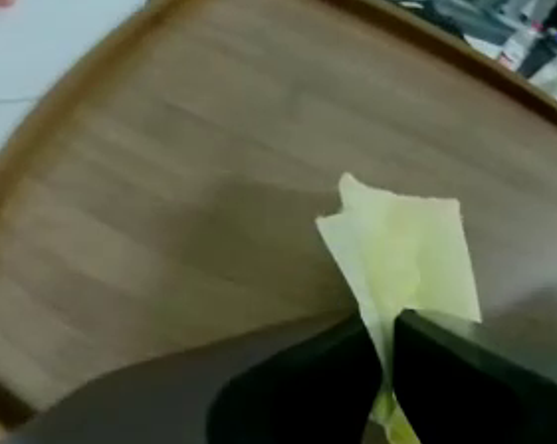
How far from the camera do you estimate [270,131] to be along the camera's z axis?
5.56 inches

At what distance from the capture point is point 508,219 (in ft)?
0.460

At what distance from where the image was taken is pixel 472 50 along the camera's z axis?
0.161 metres

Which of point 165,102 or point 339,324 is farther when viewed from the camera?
point 165,102

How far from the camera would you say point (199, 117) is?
140mm

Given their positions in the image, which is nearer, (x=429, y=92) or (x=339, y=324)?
(x=339, y=324)

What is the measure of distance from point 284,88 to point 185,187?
0.232ft

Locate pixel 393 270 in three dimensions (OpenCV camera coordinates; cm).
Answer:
(4.1, 1.9, 10.6)

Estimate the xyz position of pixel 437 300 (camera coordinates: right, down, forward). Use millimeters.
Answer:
(61, 34, 109)

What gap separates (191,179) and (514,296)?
17.0cm

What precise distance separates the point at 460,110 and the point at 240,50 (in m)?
0.142

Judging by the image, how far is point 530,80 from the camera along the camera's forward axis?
73.5 centimetres

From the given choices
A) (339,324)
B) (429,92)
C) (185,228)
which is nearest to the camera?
(339,324)

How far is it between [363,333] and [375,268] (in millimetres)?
23

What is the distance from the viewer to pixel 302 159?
139mm

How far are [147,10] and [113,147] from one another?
8.5cm

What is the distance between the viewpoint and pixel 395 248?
0.354ft

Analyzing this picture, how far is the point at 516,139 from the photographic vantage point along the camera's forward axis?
0.516ft

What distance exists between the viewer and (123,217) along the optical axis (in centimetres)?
12.3

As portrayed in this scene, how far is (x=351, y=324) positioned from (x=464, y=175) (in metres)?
0.111

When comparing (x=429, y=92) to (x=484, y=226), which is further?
(x=429, y=92)

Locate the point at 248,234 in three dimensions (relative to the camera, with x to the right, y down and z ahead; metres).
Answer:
(-0.012, 0.005, 0.126)

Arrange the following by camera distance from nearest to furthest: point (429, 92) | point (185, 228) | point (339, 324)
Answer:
point (339, 324), point (185, 228), point (429, 92)
